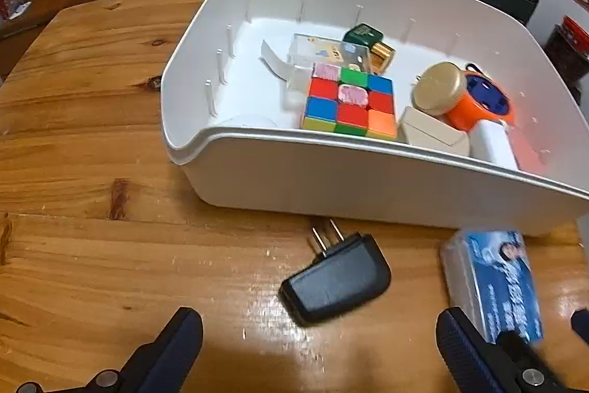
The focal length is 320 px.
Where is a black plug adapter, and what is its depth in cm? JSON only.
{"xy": [336, 279], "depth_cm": 16.7}
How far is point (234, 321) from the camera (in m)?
0.170
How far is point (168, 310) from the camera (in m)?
0.164
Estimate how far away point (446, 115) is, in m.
0.254
